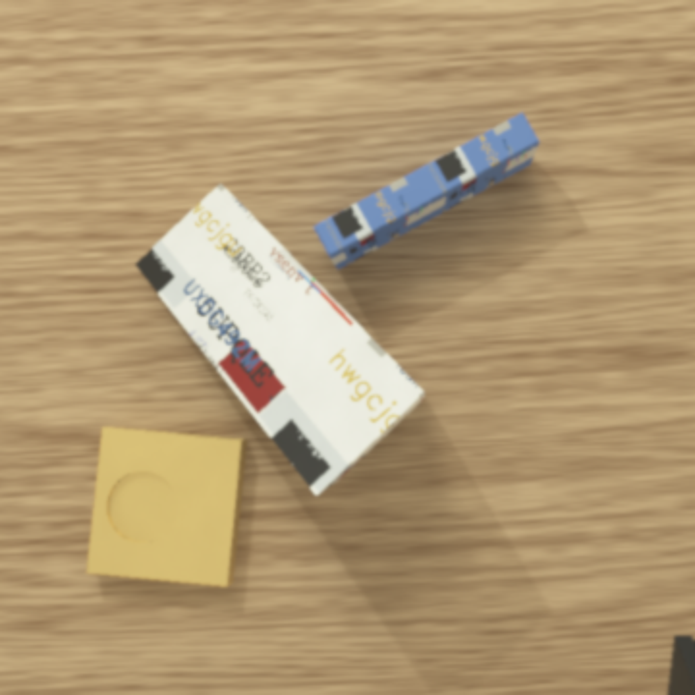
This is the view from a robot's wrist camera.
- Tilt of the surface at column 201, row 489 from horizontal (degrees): 0
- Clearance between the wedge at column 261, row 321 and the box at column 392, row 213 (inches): 0.5
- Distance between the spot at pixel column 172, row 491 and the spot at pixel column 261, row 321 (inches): 3.7
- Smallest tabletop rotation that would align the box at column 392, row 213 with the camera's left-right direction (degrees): 28
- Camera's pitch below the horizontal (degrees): 84
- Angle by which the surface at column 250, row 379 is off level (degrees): 33
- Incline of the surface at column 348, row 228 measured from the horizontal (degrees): 1
